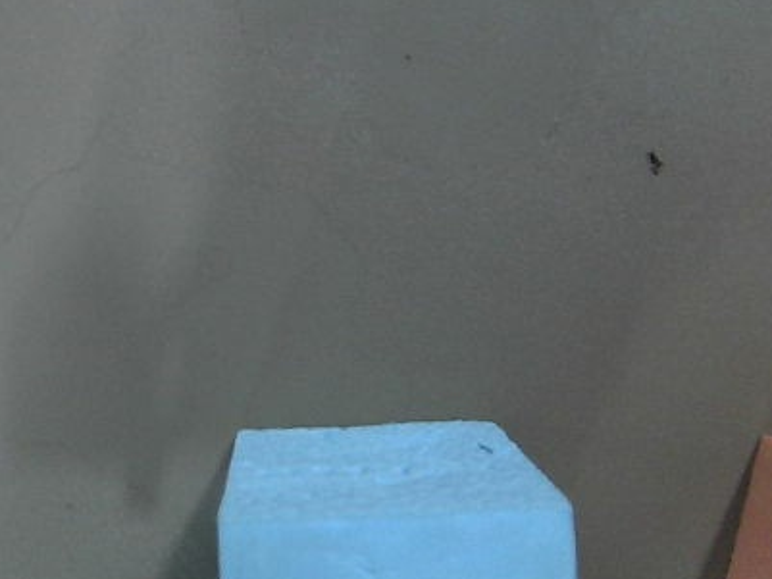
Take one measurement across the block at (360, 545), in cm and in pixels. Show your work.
Actual size ≈ 5.5 cm
Opposite edges: (220, 545), (574, 545)
Size in pixels = 574 - 220 = 354 px
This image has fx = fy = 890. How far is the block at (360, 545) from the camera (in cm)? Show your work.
Distance = focal length × actual size / size in pixels = 890 × 5.5 / 354 = 13.8 cm
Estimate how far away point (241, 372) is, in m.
0.201
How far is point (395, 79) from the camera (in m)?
0.201
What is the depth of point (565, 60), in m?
0.202
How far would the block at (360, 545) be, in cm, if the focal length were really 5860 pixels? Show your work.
Distance = focal length × actual size / size in pixels = 5860 × 5.5 / 354 = 91.0 cm
